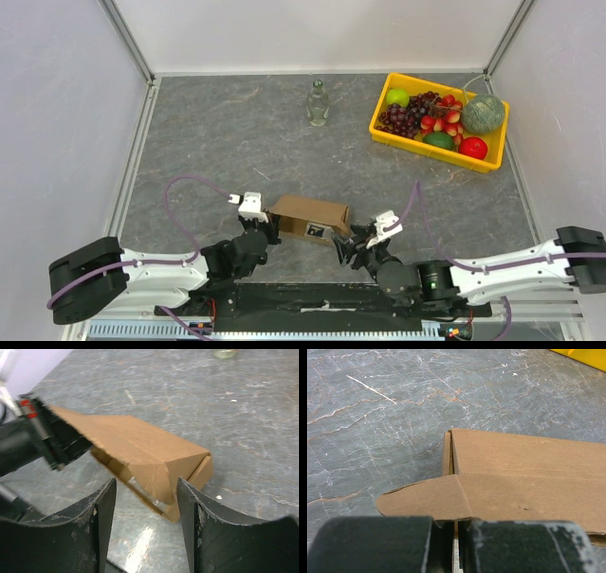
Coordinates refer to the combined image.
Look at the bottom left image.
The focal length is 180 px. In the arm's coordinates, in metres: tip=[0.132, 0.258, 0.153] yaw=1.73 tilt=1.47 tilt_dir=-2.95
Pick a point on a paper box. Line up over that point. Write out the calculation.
Paper box: at (140, 447)
Spot straight below the gripper: (145, 483)
Error right in the image ~ -0.009 m
Error up in the image ~ 0.047 m
Image right, in the arm's axes = (cos(yaw), sin(yaw)) = (cos(1.73), sin(1.73)) = (-0.159, 0.987)
Image up, in the arm's axes = (-sin(yaw), cos(yaw)) = (-0.987, -0.159)
Move = error right * image right + error up * image up = -0.009 * (-0.159, 0.987) + 0.047 * (-0.987, -0.159) = (-0.045, -0.016) m
New position = tip + move = (0.132, 0.258) + (-0.045, -0.016) = (0.087, 0.242) m
Distance to move = sqrt((-0.045)**2 + (-0.016)**2) = 0.048 m
Lined up before moving (within 0.02 m)? 0.048 >= 0.02, so no
